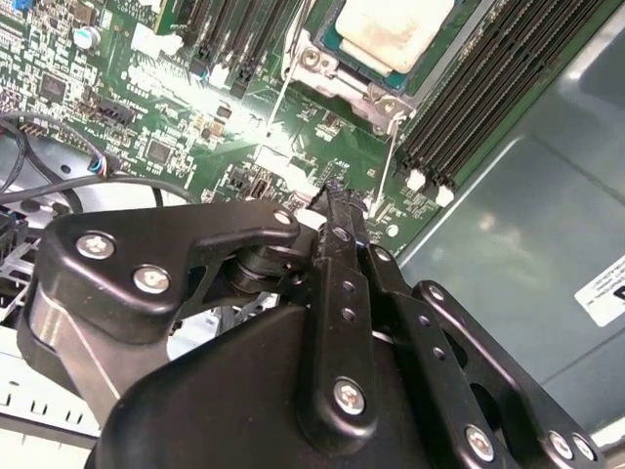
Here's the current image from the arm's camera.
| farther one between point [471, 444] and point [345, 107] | point [345, 107] |
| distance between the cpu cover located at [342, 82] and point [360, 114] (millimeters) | 22 |
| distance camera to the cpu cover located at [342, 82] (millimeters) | 190 |
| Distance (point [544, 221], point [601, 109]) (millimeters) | 54 |
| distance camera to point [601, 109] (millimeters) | 167 |
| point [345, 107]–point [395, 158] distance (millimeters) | 41 |
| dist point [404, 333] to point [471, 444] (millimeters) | 28 |
